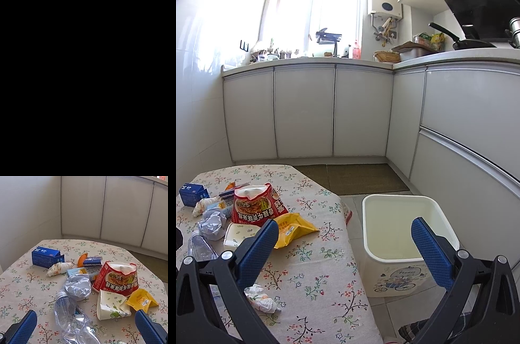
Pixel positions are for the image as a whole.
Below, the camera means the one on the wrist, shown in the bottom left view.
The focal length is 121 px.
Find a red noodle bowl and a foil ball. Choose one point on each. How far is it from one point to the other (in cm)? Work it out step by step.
Red noodle bowl: at (116, 279), depth ≈ 30.5 cm
Foil ball: at (78, 288), depth ≈ 28.9 cm
Gap across the image ≈ 9.9 cm
Depth gap = 30.5 − 28.9 = 1.6 cm
Straight-line distance = √(gap across the image² + depth gap²) = √(9.9² + 1.6²) = 10.0 cm
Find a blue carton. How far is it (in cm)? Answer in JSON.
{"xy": [45, 256], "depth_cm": 40.5}
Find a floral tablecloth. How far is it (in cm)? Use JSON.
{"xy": [4, 306], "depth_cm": 28.8}
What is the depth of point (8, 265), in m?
0.578
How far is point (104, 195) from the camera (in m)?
0.836
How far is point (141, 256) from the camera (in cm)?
107.6
